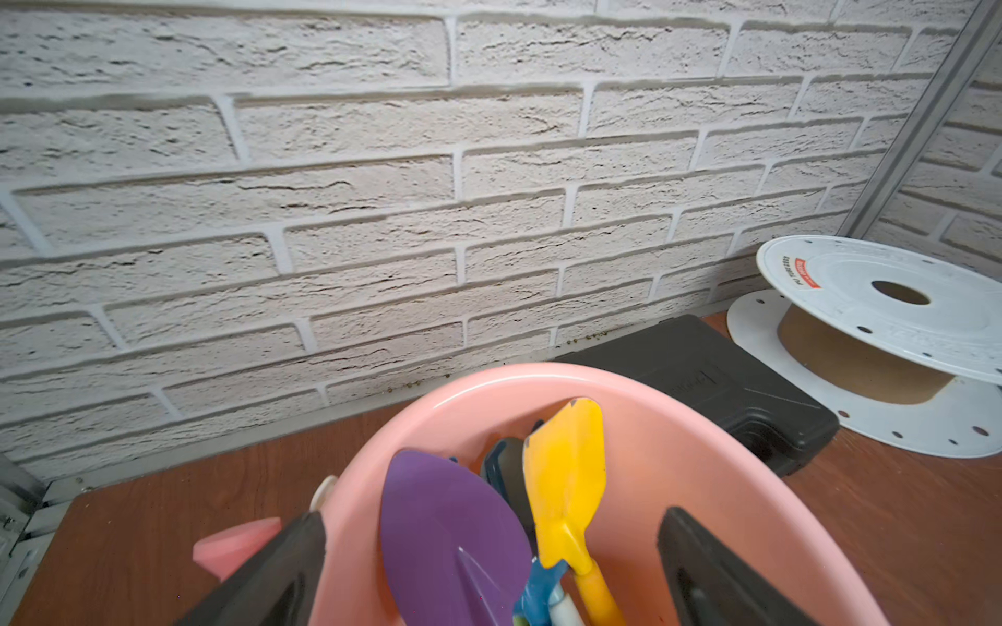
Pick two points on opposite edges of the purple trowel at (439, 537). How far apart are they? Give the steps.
Actual span ~ 6.9 cm
Endpoints: (380, 537), (525, 537)
Span in pixels = 525 - 380 = 145 px
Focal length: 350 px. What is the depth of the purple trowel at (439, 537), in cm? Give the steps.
Depth = focal length * actual span / span in pixels = 350 * 6.9 / 145 = 16.7 cm
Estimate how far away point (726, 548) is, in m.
0.074
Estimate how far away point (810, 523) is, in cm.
15.0
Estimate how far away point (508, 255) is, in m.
0.409
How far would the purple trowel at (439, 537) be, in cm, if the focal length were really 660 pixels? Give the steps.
Depth = focal length * actual span / span in pixels = 660 * 6.9 / 145 = 31.4 cm
